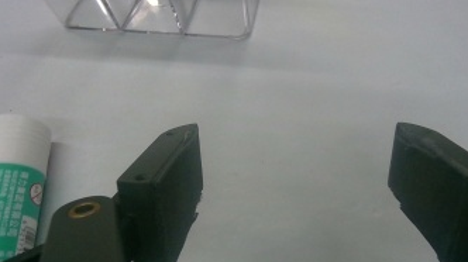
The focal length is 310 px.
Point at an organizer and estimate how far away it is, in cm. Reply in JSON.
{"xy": [192, 6], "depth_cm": 20.9}
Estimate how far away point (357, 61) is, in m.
0.180
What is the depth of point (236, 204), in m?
0.139
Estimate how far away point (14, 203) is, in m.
0.121
